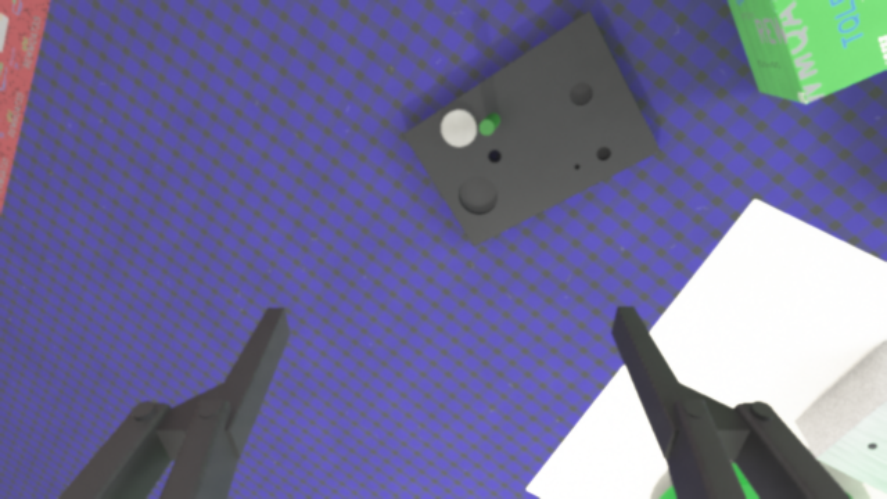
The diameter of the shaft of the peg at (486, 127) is 0.01 meters.
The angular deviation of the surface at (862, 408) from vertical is 1 degree.
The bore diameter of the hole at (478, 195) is 0.03 meters.
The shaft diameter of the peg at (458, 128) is 0.03 meters.
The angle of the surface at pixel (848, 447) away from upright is 90 degrees.
